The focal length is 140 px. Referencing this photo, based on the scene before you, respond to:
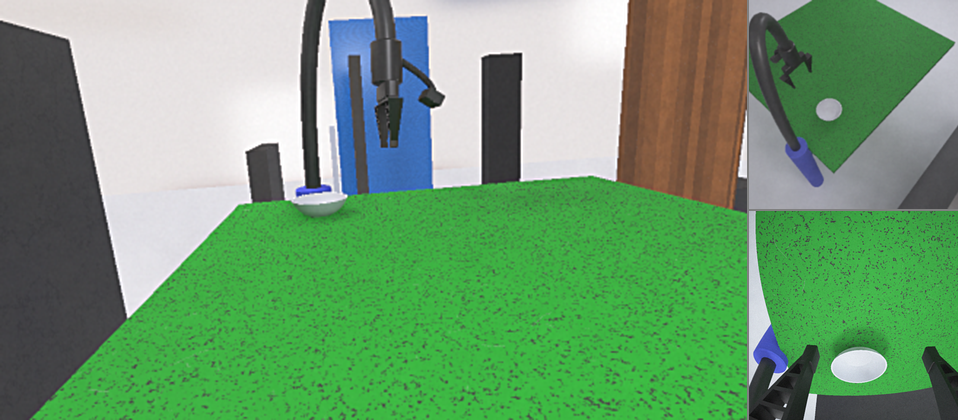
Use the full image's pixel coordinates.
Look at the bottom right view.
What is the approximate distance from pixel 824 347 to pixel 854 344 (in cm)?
6.2

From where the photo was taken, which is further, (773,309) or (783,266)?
(773,309)

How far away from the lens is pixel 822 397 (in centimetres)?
67.6

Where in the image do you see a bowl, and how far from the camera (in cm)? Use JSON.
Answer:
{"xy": [859, 365], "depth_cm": 30.9}

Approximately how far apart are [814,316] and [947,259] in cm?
24.6

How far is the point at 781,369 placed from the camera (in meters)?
0.295

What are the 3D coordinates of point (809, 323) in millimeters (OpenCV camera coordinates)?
(-80, 15, 248)

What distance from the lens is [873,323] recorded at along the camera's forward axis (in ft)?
0.822

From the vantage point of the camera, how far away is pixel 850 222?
0.162 meters

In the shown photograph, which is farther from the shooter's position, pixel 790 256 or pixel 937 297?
pixel 937 297

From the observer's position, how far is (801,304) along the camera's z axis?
226 mm

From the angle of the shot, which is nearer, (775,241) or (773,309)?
(775,241)

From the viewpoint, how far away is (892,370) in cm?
33.4

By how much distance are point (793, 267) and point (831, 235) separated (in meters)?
0.073

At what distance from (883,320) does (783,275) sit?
0.184m

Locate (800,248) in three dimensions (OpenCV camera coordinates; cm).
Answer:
(-7.7, -9.5, 17.8)

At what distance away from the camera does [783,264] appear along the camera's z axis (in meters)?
0.189

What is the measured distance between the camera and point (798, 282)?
20.6cm
